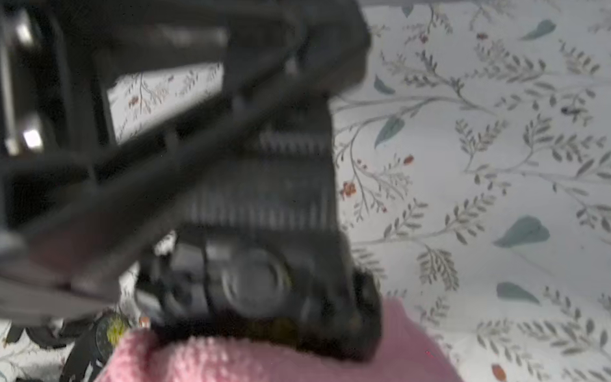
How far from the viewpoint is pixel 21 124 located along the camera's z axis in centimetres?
6.5

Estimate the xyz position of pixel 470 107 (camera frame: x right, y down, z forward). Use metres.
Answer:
(0.125, -0.063, 0.392)

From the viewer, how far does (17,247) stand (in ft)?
0.199

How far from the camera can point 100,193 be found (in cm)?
6.9

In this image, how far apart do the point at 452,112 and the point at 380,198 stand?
0.090 metres

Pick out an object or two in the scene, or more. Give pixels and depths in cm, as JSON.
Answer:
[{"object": "black watch", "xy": [261, 289], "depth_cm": 8.7}]

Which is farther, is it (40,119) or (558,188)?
(558,188)

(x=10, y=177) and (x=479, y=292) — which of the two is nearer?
(x=10, y=177)

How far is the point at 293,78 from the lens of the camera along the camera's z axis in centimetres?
9.2

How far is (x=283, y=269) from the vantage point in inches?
3.45

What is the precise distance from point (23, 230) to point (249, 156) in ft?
0.151

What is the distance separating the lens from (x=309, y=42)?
9.6 centimetres

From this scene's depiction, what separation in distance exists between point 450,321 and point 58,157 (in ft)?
0.982

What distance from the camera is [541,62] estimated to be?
395 millimetres

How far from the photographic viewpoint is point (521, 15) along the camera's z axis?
0.420m

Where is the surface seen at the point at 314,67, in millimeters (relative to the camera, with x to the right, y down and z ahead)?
(1, -24, 94)

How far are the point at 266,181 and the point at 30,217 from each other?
4.6 cm

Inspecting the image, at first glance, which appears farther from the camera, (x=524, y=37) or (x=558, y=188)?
(x=524, y=37)
